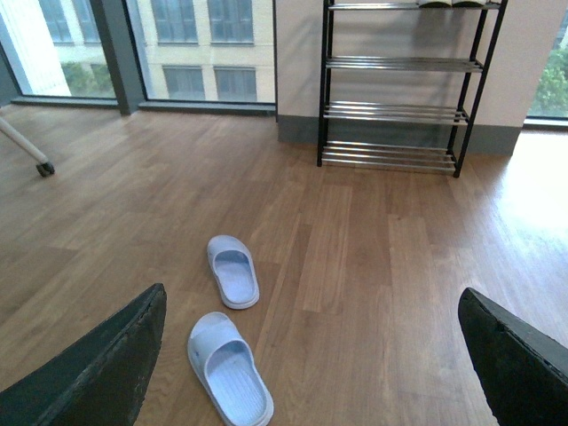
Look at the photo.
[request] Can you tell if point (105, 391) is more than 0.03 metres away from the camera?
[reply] yep
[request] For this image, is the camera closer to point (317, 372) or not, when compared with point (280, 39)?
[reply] yep
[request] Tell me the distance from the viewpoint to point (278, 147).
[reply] 1.47 metres
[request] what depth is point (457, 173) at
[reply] 1.22 metres
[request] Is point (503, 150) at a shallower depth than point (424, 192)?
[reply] nope
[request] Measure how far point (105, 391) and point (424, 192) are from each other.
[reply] 1.19 metres
